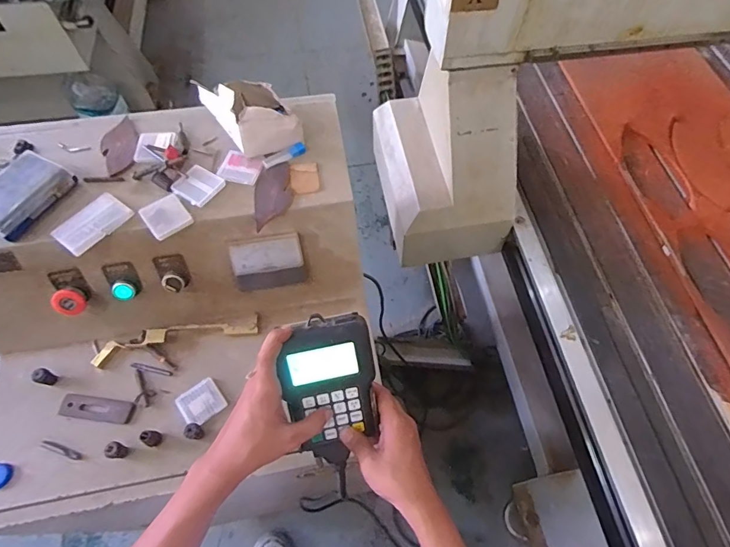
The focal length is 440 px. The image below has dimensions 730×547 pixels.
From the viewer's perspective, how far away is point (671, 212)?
0.999m

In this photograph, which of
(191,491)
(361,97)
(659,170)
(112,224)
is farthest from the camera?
(361,97)

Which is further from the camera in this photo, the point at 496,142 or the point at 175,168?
the point at 496,142

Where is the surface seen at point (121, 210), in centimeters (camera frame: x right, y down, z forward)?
(-32.9, -8.6, 62.1)

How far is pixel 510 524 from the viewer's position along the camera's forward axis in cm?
134.9

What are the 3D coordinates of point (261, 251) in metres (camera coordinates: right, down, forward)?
(-0.147, -0.031, 0.642)

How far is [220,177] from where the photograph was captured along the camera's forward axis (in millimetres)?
634

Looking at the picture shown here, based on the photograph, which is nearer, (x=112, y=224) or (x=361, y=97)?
(x=112, y=224)

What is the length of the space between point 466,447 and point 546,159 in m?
0.988

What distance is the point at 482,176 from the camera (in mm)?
930

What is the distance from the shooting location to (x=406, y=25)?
2092mm

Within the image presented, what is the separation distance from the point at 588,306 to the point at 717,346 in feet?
0.842

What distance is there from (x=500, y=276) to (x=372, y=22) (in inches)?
62.08

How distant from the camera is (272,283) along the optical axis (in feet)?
2.235

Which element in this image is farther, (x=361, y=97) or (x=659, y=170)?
(x=361, y=97)

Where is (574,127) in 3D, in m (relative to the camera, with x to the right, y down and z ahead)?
(0.579, -0.402, 1.165)

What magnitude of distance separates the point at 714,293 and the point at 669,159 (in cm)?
38.4

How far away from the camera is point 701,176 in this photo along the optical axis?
104.7 cm

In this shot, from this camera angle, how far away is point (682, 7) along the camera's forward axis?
2.488 ft

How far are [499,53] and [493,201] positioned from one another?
29.7cm

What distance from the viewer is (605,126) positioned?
3.746 feet

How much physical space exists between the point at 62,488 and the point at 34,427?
0.098m

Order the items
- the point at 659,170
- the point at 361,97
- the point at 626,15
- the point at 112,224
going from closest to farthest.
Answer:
1. the point at 112,224
2. the point at 626,15
3. the point at 659,170
4. the point at 361,97
